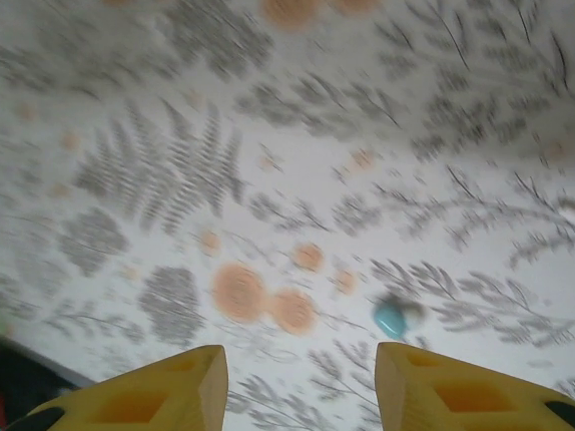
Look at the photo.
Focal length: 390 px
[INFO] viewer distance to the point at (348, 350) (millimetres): 243
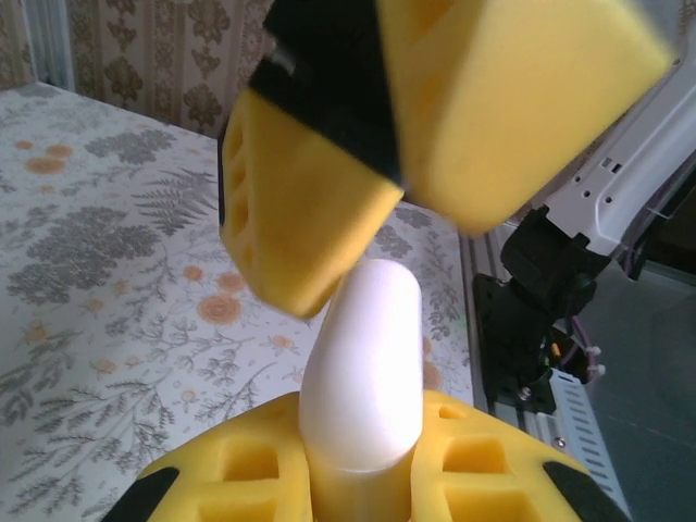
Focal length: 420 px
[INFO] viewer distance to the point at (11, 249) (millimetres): 388
